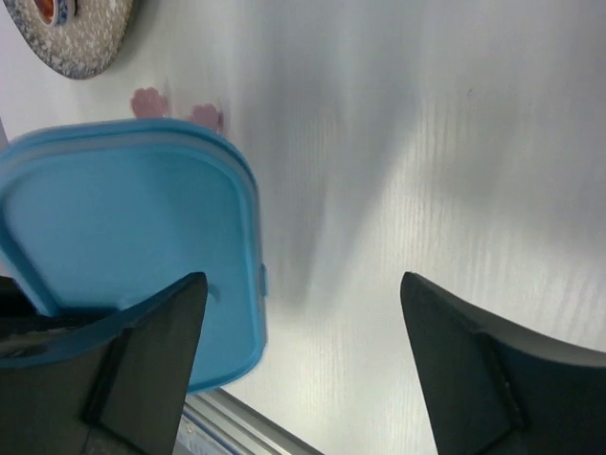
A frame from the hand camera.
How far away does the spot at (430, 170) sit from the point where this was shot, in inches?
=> 7.2 in
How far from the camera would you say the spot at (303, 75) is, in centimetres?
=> 21.3 cm
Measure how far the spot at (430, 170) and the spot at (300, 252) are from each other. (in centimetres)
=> 10.7 cm
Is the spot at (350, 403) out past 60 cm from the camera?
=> No
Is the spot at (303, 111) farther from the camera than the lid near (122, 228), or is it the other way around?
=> The spot at (303, 111)
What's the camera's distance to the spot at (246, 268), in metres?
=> 0.164 m
